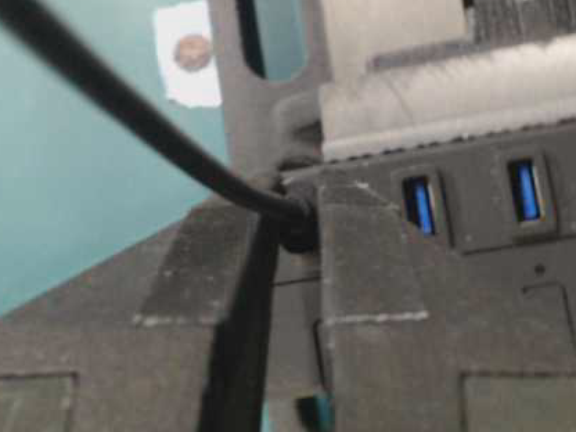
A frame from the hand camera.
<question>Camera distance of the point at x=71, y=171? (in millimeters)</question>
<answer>251</answer>
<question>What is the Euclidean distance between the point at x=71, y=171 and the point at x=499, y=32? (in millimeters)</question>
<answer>126</answer>
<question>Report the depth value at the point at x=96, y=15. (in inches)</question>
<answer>9.9</answer>
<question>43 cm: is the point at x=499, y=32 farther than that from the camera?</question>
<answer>No.</answer>
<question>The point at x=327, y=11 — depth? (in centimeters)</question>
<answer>21.0</answer>
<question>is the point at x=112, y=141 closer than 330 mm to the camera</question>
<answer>Yes.</answer>
